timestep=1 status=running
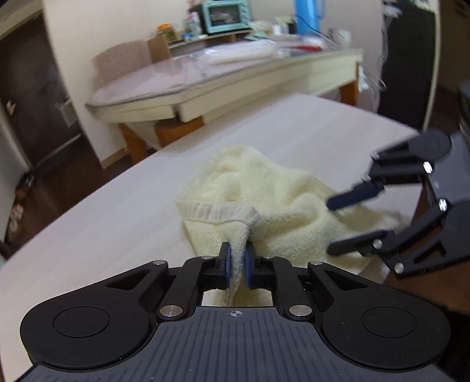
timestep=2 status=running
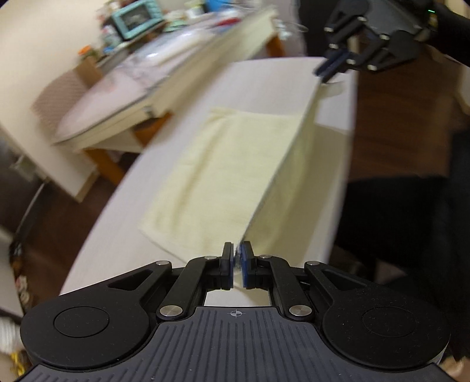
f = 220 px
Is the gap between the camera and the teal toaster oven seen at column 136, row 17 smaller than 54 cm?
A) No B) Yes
A
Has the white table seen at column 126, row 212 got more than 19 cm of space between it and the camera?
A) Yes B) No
A
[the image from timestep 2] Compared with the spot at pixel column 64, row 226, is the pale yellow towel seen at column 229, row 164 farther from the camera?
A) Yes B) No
B
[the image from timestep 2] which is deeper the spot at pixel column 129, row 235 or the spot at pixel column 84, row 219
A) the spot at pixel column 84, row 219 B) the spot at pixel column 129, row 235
A
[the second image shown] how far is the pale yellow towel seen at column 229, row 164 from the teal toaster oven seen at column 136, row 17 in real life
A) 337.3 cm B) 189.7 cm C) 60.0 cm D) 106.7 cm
B
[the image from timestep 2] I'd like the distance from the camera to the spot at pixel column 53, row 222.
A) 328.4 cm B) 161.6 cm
B
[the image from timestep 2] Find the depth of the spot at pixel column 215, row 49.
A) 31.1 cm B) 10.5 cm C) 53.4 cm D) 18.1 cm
C
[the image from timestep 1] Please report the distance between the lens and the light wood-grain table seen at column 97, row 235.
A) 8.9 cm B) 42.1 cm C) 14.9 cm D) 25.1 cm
D
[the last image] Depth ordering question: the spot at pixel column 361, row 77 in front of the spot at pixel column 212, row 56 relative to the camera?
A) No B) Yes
A
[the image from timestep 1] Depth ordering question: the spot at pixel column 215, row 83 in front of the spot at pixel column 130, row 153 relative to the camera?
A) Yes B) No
A
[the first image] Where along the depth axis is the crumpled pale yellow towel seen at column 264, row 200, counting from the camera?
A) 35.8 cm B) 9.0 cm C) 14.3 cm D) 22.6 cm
D
